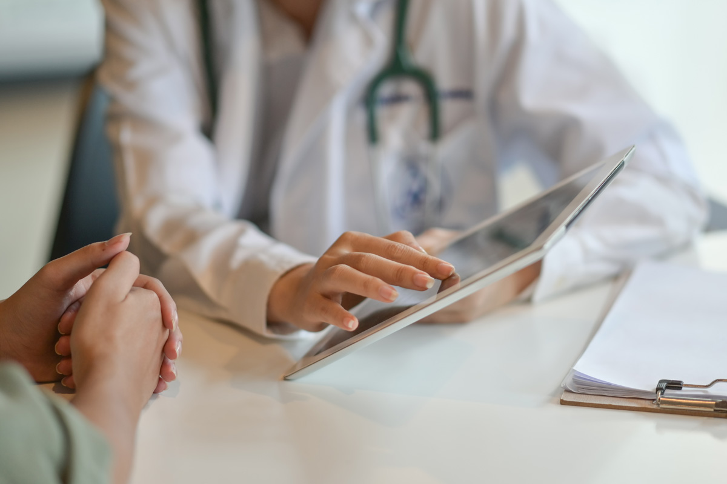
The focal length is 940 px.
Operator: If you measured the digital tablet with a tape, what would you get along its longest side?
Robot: approx. 235 mm
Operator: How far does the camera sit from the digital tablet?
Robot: approx. 544 mm
